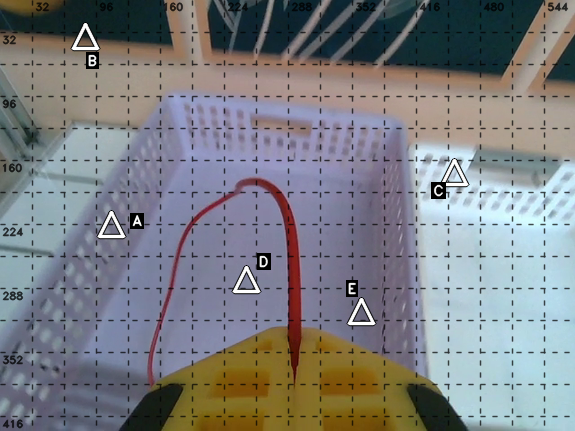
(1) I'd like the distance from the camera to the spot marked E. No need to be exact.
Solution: 315 mm
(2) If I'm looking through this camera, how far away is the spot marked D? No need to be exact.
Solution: 330 mm
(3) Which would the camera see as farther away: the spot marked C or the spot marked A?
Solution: The spot marked C
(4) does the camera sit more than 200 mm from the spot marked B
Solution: Yes
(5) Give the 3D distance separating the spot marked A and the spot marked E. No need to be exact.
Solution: 230 mm
